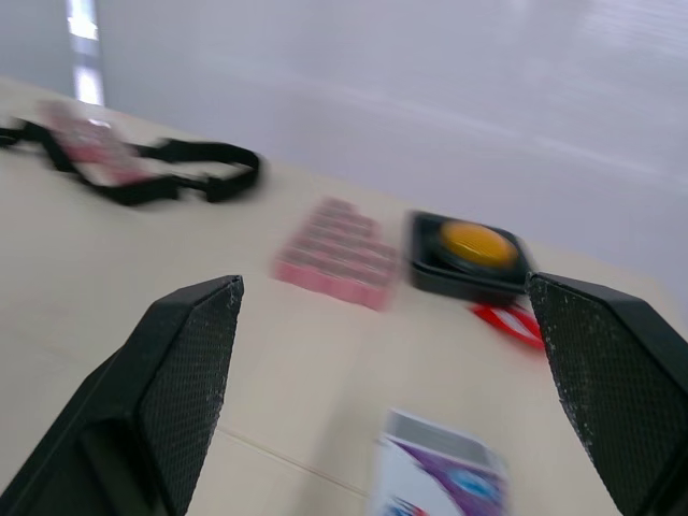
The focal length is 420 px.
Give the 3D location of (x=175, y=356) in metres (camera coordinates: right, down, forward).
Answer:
(-0.026, 0.015, 0.065)

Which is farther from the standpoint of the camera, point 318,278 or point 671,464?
point 318,278

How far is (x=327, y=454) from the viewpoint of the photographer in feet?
0.78

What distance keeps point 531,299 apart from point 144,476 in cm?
8.7

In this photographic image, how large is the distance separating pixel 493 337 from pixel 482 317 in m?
0.03

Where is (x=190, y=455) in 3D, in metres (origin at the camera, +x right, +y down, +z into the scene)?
(-0.027, 0.033, 0.071)

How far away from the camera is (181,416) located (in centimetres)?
6.7

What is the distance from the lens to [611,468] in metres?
0.07

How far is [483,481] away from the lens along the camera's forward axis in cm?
22.4

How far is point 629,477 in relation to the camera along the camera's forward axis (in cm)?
6.7

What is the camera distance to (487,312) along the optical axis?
393 mm

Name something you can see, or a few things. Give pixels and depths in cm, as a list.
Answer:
- pack [442, 477]: 22.6 cm

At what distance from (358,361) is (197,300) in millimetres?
242

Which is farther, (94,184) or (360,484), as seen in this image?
(94,184)

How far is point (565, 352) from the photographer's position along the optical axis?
85 mm

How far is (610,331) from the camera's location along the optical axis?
0.07m

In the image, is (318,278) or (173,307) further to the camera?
(318,278)

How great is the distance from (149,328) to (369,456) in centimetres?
20.4
